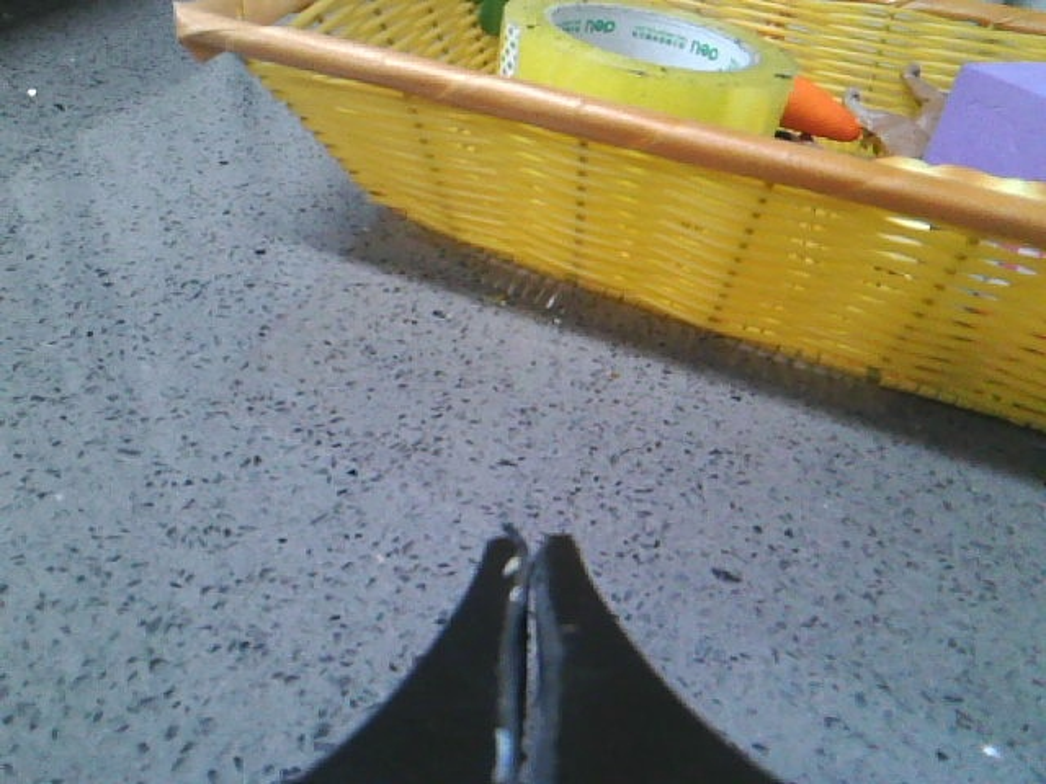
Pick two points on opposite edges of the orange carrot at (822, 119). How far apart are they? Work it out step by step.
Real size ≈ 1.8 cm
Endpoints: (817, 136), (831, 94)
Size in pixels = √((831 - 817)² + (136 - 94)²) = 44 px
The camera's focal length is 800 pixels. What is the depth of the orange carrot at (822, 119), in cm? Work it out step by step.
Distance = focal length · real size / size in pixels = 800 · 1.8 / 44 = 32.7 cm
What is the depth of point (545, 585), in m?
0.095
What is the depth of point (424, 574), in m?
0.162
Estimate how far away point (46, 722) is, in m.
0.129
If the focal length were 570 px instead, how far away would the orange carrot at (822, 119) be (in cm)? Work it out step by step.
Distance = focal length · real size / size in pixels = 570 · 1.8 / 44 = 23.3 cm
